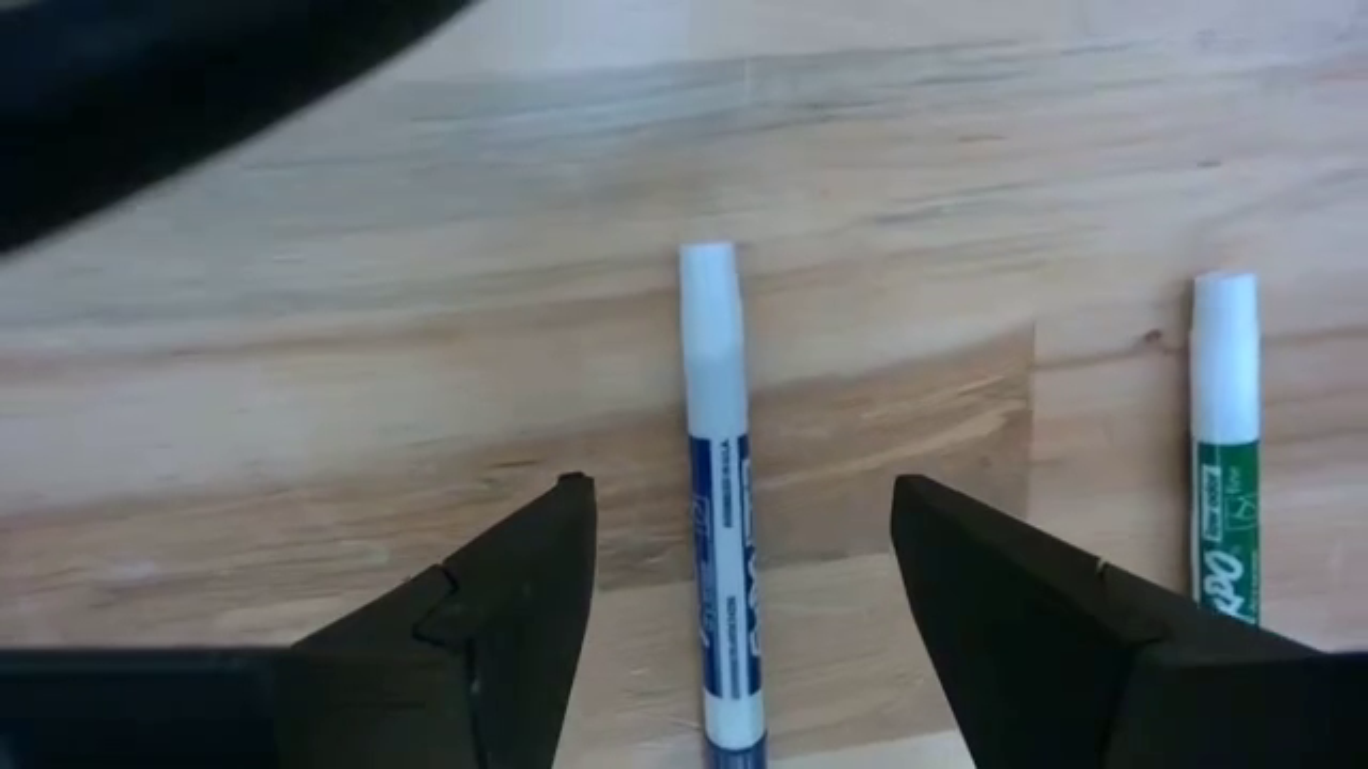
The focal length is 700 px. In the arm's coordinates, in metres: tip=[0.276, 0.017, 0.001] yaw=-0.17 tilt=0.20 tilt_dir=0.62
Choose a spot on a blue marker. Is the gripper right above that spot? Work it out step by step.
Blue marker: at (721, 620)
Going straight down, the gripper lands at: (746, 501)
Offset right in the image ≈ -0.003 m
Offset up in the image ≈ -0.022 m
Image right, in the arm's axes = (cos(yaw), sin(yaw)) = (cos(-0.17), sin(-0.17)) = (0.986, -0.169)
Image up, in the arm's axes = (-sin(yaw), cos(yaw)) = (0.169, 0.986)
Move = offset right × image right + offset up × image up = -0.003 × (0.986, -0.169) + (-0.022) × (0.169, 0.986) = (-0.007, -0.021) m
New position = tip + move = (0.276, 0.017) + (-0.007, -0.021) = (0.269, -0.004) m
Distance to move = √((-0.007)² + (-0.021)²) = 0.022 m
Lined up (within 0.02 m)? 0.022 ≥ 0.02, so no
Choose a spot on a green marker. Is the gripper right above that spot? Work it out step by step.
Green marker: at (1225, 481)
Going straight down, the gripper lands at: (746, 501)
Offset right in the image ≈ 0.090 m
Offset up in the image ≈ -0.001 m
Image right, in the arm's axes = (cos(yaw), sin(yaw)) = (cos(-0.17), sin(-0.17)) = (0.986, -0.169)
Image up, in the arm's axes = (-sin(yaw), cos(yaw)) = (0.169, 0.986)
Move = offset right × image right + offset up × image up = 0.090 × (0.986, -0.169) + (-0.001) × (0.169, 0.986) = (0.089, -0.016) m
New position = tip + move = (0.276, 0.017) + (0.089, -0.016) = (0.365, 0.001) m
Distance to move = √(0.089² + (-0.016)²) = 0.090 m
Lined up (within 0.02 m)? 0.090 ≥ 0.02, so no
